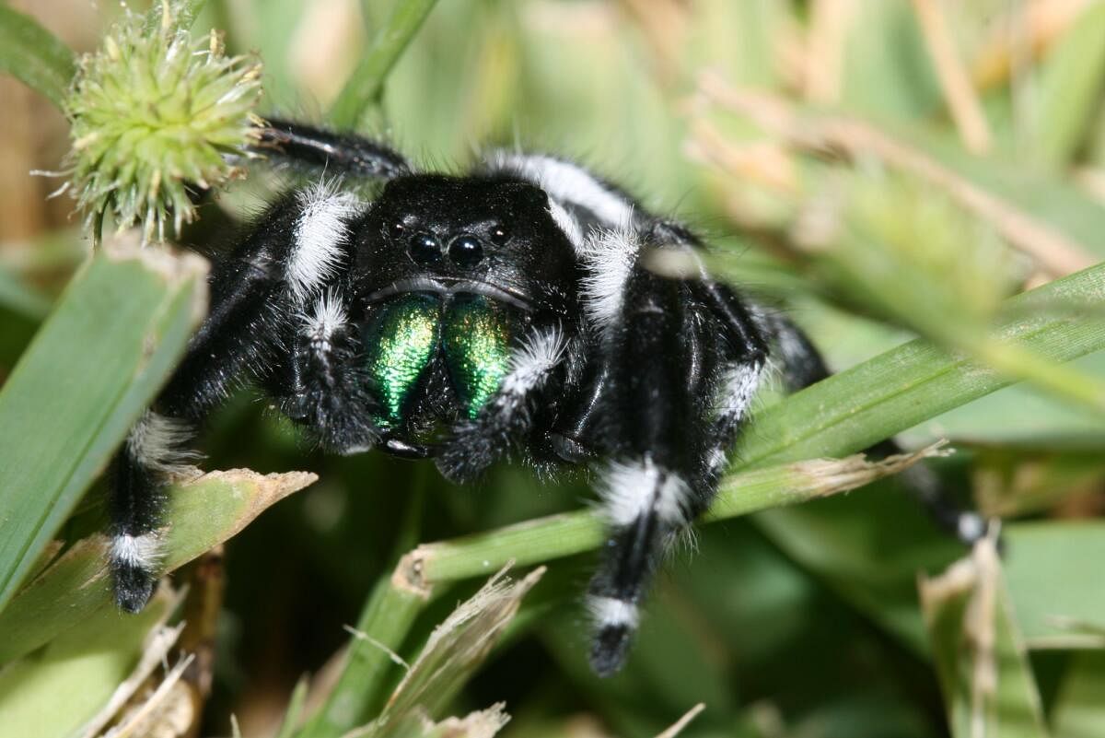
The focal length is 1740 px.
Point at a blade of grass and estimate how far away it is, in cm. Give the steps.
Location: (595, 533)
Opposite edges: (396, 572), (935, 449)
Span in pixels = sqrt((935 - 396)^2 + (572 - 449)^2) = 553 px
Real span ≈ 1.2 cm
Distance = focal length * real span / span in pixels = 1740 * 1.2 / 553 = 3.8 cm
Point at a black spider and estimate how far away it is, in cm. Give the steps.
Location: (475, 349)
Opposite edges: (204, 322), (823, 371)
Span in pixels = sqrt((823 - 204)^2 + (371 - 322)^2) = 621 px
Real span ≈ 1.3 cm
Distance = focal length * real span / span in pixels = 1740 * 1.3 / 621 = 3.6 cm
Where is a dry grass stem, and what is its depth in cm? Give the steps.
Location: (901, 159)
Opposite edges: (703, 76), (1094, 262)
Span in pixels = sqrt((1094 - 703)^2 + (262 - 76)^2) = 433 px
Real span ≈ 1.4 cm
Distance = focal length * real span / span in pixels = 1740 * 1.4 / 433 = 5.6 cm
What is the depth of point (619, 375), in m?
0.036
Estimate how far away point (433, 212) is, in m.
0.038
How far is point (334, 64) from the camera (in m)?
0.064
